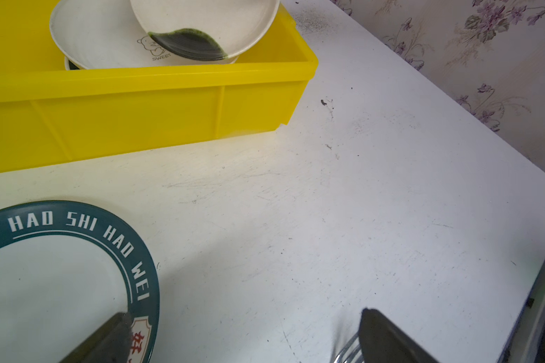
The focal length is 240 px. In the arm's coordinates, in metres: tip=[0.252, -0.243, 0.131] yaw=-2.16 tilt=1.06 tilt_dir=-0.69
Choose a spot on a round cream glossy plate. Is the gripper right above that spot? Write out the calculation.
Round cream glossy plate: at (24, 279)
Spot straight below the gripper: (219, 342)
Error right in the image ≈ -0.155 m
Error up in the image ≈ 0.039 m
Image right, in the arm's axes = (cos(yaw), sin(yaw)) = (cos(-2.16), sin(-2.16)) = (-0.556, -0.831)
Image up, in the arm's axes = (-sin(yaw), cos(yaw)) = (0.831, -0.556)
Move = error right · image right + error up · image up = -0.155 · (-0.556, -0.831) + 0.039 · (0.831, -0.556) = (0.119, 0.107) m
Goal = tip + move = (0.252, -0.243) + (0.119, 0.107) = (0.371, -0.136) m
Length of the move = √(0.119² + 0.107²) = 0.160 m
Lined up (within 0.02 m)? 0.160 ≥ 0.02, so no
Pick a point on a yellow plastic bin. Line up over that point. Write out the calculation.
Yellow plastic bin: at (8, 113)
Spot straight below the gripper: (219, 342)
Error right in the image ≈ -0.173 m
Error up in the image ≈ 0.136 m
Image right, in the arm's axes = (cos(yaw), sin(yaw)) = (cos(-2.16), sin(-2.16)) = (-0.556, -0.831)
Image up, in the arm's axes = (-sin(yaw), cos(yaw)) = (0.831, -0.556)
Move = error right · image right + error up · image up = -0.173 · (-0.556, -0.831) + 0.136 · (0.831, -0.556) = (0.209, 0.068) m
Goal = tip + move = (0.252, -0.243) + (0.209, 0.068) = (0.461, -0.175) m
Length of the move = √(0.209² + 0.068²) = 0.220 m
Lined up already (within 0.02 m)? 0.220 ≥ 0.02, so no
